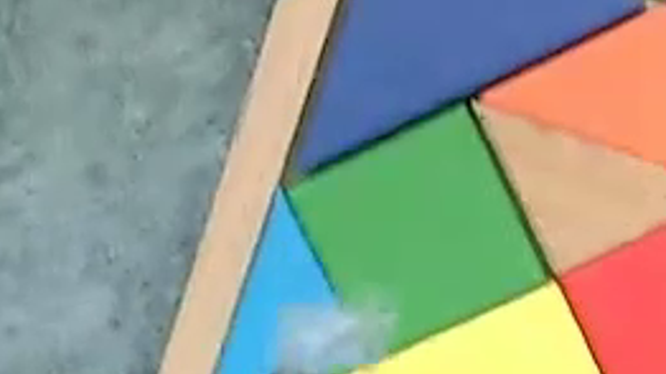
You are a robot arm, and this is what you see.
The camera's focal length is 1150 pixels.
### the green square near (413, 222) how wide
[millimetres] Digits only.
35

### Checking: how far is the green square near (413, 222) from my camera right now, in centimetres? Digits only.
20.3

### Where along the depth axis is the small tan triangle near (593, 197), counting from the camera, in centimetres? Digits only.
20.0

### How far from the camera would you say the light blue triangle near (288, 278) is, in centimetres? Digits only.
20.7

